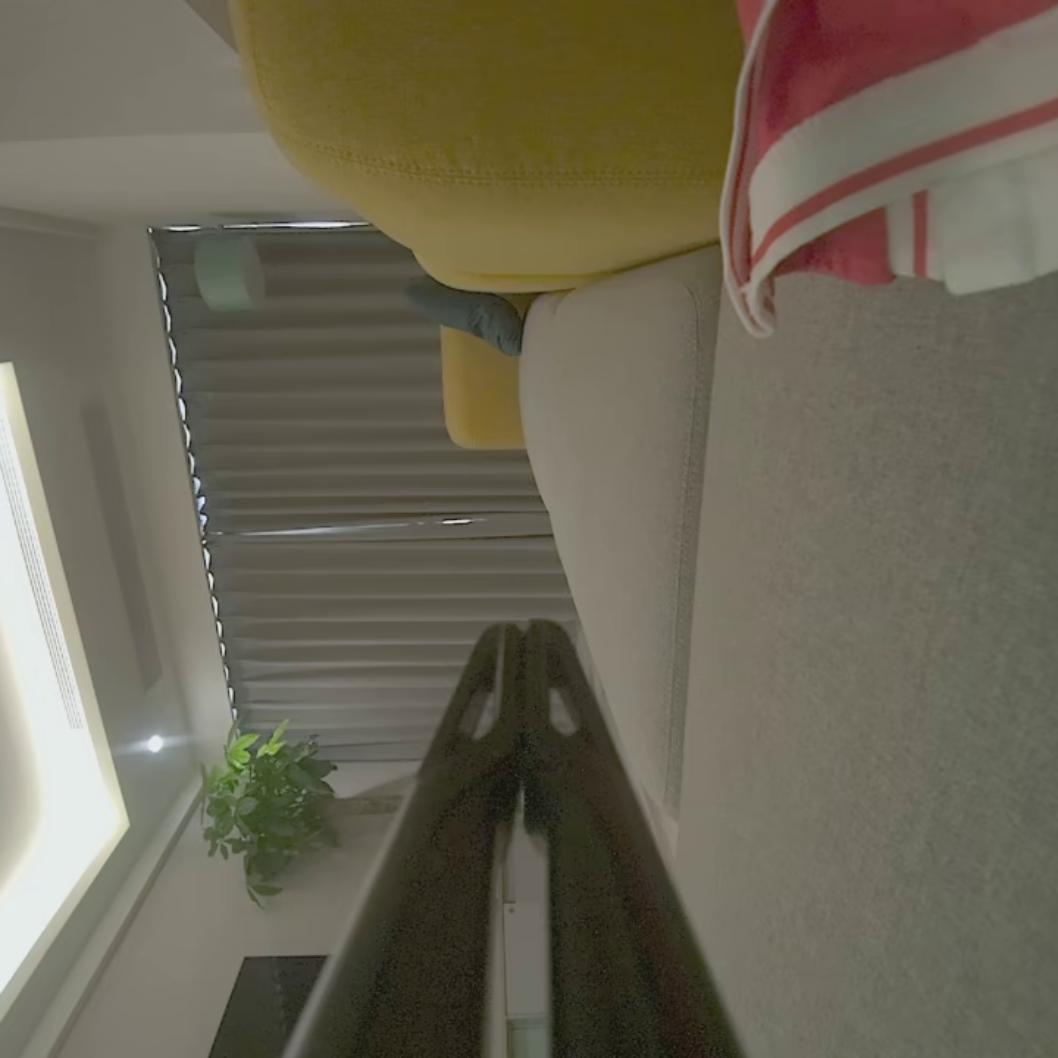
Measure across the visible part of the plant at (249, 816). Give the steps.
True size ≈ 71.0 cm
Opposite edges: (209, 850), (319, 760)
Apparent size = √((319 − 209)² + (850 − 760)²) = 142 px
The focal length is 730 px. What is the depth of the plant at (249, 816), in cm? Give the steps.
Depth = focal length × true size / apparent size = 730 × 71.0 / 142 = 365.0 cm
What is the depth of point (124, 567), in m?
3.698
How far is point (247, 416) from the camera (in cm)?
373.6
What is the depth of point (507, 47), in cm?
44.3
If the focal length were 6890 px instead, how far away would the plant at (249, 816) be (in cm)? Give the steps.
Depth = focal length × true size / apparent size = 6890 × 71.0 / 142 = 3445.0 cm
